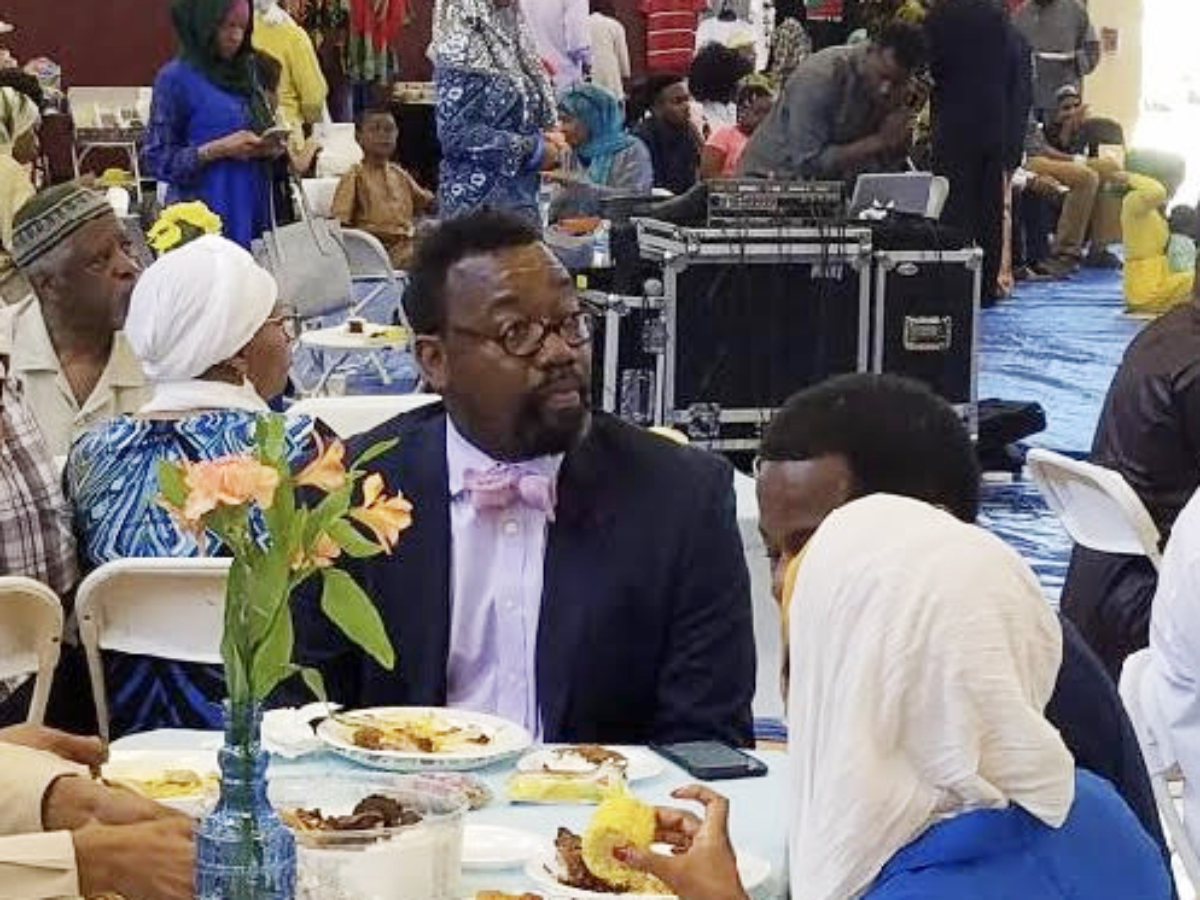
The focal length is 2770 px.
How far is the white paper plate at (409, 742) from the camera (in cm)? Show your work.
Opposite edges: (318, 738), (529, 738)
Actual size across the line of sight ≈ 28.8 cm
Size in the image = 529 − 318 = 211 px
Depth = focal length × actual size ÷ size in the image = 2770 × 28.8 ÷ 211 = 378.1 cm
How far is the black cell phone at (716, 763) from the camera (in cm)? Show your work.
Opposite edges: (658, 754), (763, 761)
Actual size across the line of sight ≈ 14.3 cm
Size in the image = √((763 − 658)² + (761 − 754)²) = 105 px
Depth = focal length × actual size ÷ size in the image = 2770 × 14.3 ÷ 105 = 377.2 cm
